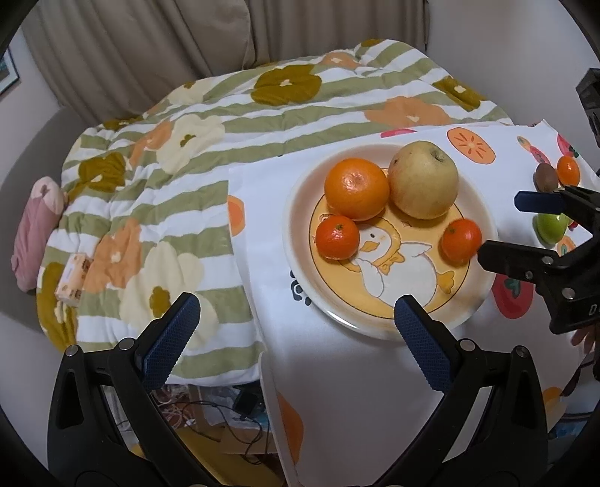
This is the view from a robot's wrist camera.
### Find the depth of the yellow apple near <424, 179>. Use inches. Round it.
about 6 in

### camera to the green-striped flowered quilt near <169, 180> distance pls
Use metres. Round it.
about 0.61 m

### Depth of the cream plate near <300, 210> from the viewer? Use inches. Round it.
about 8 in

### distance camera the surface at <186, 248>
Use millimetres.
about 476 mm

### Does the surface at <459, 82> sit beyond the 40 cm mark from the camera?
yes

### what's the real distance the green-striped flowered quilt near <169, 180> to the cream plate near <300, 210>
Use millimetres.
about 570 mm

